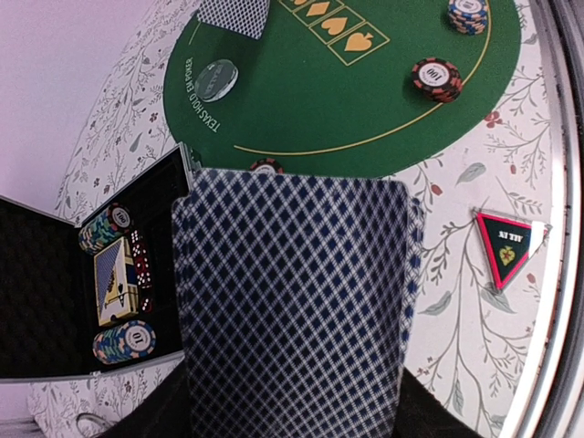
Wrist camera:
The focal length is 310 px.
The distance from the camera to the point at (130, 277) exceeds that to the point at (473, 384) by 5 inches.
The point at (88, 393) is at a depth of 13 inches.
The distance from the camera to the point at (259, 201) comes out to 3 inches.
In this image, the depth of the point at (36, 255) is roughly 11 inches.
